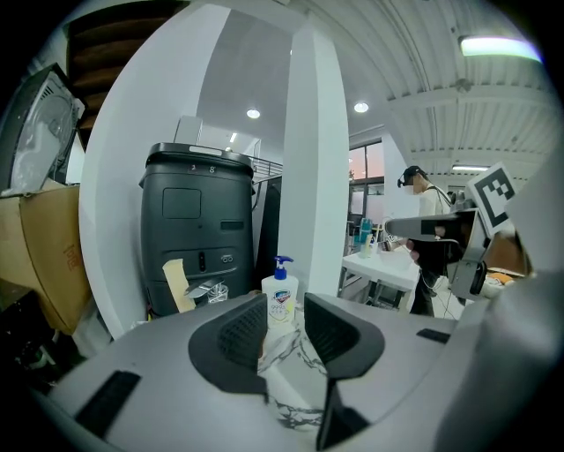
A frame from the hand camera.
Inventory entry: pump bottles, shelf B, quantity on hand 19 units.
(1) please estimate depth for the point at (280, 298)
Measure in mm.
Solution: 294 millimetres
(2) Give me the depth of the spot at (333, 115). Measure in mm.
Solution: 442 millimetres
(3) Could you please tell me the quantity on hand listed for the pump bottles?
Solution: 19 units
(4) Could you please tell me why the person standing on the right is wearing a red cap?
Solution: The cap the person is wearing is actually black, not red.
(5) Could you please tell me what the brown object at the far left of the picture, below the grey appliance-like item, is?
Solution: It is a cardboard box.
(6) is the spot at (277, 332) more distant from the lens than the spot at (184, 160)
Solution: no
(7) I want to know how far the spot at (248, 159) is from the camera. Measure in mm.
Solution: 574 millimetres
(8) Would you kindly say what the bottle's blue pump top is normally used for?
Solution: Dispensing liquid by pressing down
